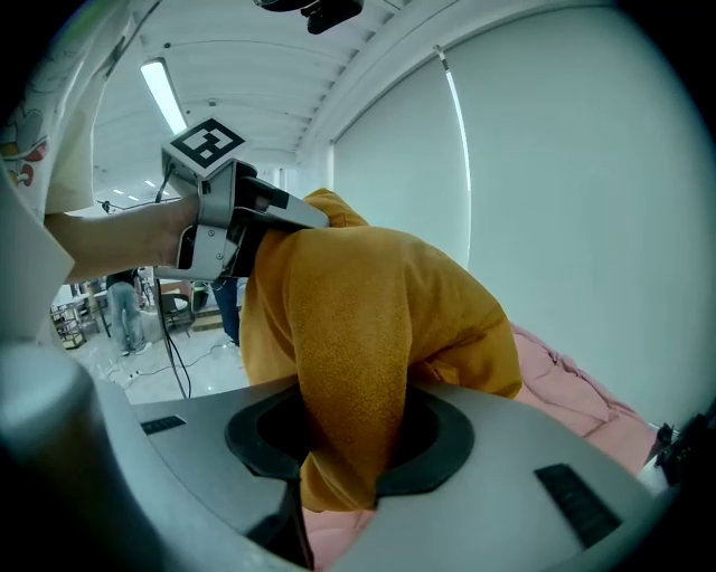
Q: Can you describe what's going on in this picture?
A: A wide-angle camera view shows a mustard-yellow piece of cloth being held up, with grey and black gripper parts in the foreground. A person's arm reaches in from the left beside a device carrying a black and white marker, and some puffy pink fabric lies on the right. Behind them is a bright white room with ceiling lights, pale blinds and people standing further back.
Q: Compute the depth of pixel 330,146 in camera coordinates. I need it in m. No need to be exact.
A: Around 1.9 metres.
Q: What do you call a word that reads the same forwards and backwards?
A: A word that reads the same in both directions is called a palindrome.
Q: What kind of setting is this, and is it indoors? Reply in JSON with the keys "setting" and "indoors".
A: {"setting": "large white room with a workspace in the background", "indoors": true}
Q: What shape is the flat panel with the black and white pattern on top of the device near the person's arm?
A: Square, seen tilted like a diamond
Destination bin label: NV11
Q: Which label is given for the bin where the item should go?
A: The destination bin label is NV11.
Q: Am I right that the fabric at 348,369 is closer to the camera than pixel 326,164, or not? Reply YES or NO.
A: YES
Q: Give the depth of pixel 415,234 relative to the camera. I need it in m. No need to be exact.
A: About 1.1 metres.
